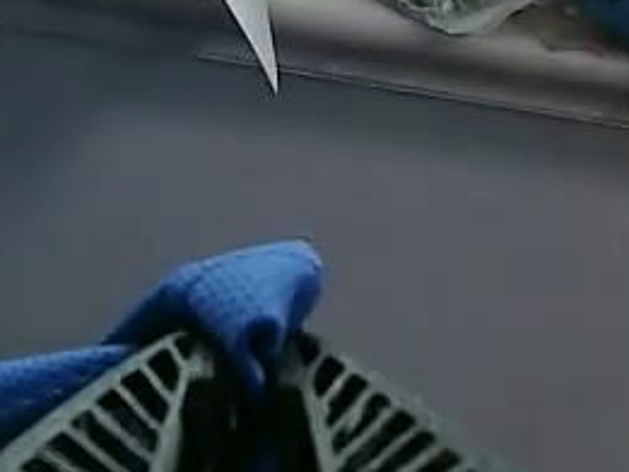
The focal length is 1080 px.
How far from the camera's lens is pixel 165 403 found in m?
0.115

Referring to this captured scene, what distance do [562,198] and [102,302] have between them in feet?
0.603

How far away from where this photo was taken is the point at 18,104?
0.370 meters

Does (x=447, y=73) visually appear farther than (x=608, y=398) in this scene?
No

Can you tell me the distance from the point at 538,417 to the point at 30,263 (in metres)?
0.236

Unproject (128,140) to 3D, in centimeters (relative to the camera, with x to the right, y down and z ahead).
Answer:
(-6.5, -3.4, 38.3)

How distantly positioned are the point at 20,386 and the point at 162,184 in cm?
26.6

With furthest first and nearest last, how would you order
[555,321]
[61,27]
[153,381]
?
[555,321]
[61,27]
[153,381]

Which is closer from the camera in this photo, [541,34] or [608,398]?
[541,34]

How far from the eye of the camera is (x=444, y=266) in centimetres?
43.3

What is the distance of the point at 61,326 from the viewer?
43.7 centimetres

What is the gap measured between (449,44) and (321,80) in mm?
46

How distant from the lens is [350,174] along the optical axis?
400 mm

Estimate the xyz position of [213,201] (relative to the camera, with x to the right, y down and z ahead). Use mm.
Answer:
(-37, -13, 403)

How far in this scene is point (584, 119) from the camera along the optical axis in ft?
1.270

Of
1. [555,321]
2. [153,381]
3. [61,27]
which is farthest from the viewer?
[555,321]

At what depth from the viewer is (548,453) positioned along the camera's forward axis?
515 mm

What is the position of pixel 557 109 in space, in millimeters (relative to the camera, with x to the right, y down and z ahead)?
(87, -45, 383)

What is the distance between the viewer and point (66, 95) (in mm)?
369

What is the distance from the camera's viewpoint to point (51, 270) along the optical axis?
419 mm

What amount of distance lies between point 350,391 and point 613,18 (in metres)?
0.292

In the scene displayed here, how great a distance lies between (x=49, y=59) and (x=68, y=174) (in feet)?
0.157
